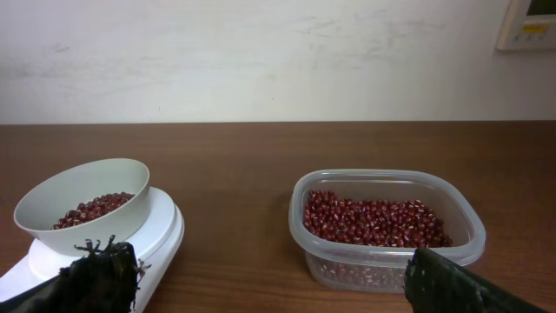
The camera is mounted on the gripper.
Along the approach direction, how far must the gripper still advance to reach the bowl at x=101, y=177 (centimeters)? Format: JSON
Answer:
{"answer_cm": 22.0}
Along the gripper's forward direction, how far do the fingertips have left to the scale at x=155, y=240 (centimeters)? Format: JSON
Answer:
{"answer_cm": 15.3}
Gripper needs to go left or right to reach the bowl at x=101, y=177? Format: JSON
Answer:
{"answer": "left"}
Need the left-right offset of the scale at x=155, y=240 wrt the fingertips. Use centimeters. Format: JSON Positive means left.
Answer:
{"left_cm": 12.4}
